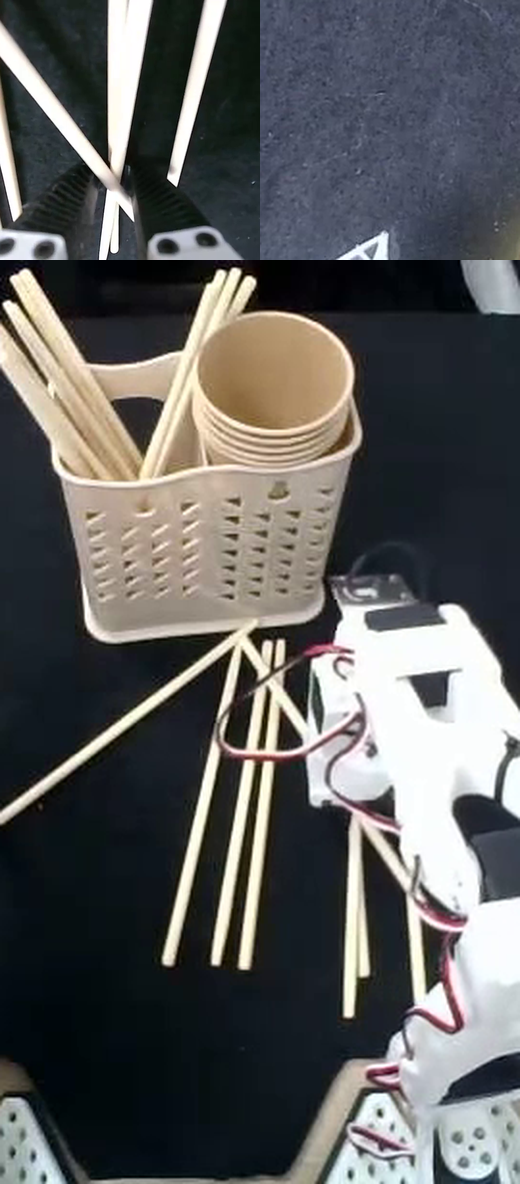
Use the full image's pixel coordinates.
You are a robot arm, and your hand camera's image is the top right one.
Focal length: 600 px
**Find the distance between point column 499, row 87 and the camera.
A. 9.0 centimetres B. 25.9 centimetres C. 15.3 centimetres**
C. 15.3 centimetres

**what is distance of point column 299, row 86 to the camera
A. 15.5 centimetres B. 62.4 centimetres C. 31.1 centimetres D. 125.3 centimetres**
A. 15.5 centimetres

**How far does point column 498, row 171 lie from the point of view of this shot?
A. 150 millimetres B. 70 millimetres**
A. 150 millimetres

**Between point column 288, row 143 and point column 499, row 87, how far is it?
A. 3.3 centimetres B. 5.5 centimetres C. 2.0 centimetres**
B. 5.5 centimetres

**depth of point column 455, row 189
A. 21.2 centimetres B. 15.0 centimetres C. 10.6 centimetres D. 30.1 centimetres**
B. 15.0 centimetres

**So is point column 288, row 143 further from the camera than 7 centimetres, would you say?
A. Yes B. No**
A. Yes

